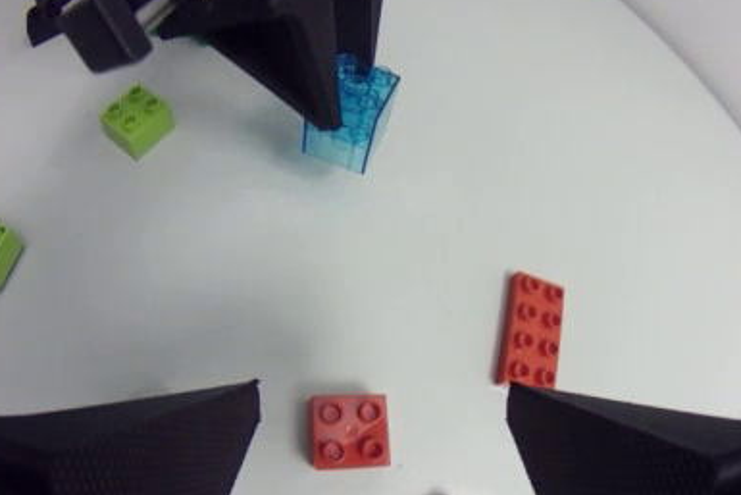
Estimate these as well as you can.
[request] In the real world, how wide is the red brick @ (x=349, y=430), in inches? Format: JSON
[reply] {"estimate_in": 1.3}
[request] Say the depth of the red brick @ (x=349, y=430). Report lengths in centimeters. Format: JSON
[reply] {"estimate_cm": 17.2}
